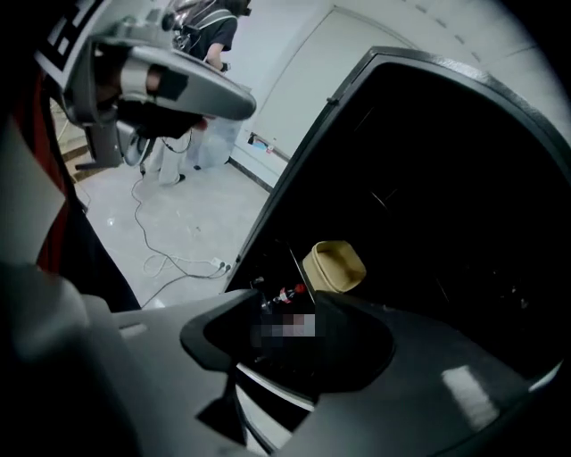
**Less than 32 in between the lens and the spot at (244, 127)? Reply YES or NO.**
NO

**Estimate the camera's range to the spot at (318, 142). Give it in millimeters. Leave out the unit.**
153

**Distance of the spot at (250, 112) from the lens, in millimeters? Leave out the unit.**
107

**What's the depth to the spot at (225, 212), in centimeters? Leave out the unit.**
112.5

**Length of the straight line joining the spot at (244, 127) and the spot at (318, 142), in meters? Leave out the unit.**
1.803

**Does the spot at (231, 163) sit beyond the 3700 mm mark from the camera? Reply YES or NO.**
NO

